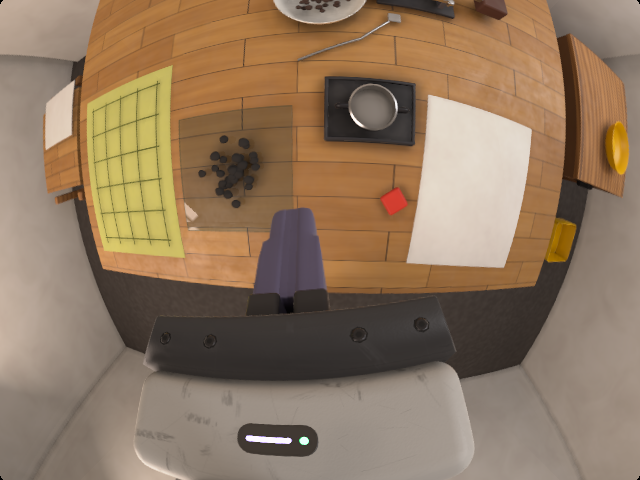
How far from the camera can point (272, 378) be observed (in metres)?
0.054

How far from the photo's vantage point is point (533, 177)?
0.476 meters

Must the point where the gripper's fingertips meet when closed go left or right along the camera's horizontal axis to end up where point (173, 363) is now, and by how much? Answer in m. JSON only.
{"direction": "left", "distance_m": 0.032}

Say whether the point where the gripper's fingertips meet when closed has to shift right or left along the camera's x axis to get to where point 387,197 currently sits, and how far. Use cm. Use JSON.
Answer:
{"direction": "right", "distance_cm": 16.4}

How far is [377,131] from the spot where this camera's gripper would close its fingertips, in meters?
0.428

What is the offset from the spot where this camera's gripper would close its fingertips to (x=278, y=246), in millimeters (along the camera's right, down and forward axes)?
(-5, 5, -33)

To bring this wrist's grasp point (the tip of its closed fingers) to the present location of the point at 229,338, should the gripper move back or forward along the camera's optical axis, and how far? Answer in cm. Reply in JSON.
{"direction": "back", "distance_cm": 6.9}

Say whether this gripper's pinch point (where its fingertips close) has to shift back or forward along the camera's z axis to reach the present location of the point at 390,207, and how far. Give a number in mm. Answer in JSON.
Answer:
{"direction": "forward", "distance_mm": 398}

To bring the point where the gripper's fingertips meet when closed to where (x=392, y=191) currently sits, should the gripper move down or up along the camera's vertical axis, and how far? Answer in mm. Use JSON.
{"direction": "up", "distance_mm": 107}

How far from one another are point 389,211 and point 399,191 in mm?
52

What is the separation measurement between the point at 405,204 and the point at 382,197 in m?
0.057

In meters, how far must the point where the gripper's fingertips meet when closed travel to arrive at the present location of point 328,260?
0.473

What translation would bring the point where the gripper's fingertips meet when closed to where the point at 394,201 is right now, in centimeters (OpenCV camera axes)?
(18.1, -8.5, 39.2)

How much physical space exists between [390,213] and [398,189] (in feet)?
0.193

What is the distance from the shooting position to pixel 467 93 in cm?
42.5

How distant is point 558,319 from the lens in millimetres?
1375

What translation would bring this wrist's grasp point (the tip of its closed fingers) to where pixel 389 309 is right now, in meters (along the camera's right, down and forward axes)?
(0.032, 0.022, -0.066)

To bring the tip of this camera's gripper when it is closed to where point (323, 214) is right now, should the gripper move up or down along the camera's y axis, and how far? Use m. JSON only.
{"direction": "up", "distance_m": 0.058}

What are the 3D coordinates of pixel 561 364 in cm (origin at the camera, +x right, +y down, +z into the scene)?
(224.7, 115.8, 118.1)

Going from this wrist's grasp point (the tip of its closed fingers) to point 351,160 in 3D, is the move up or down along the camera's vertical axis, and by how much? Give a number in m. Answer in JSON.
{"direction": "up", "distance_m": 0.175}
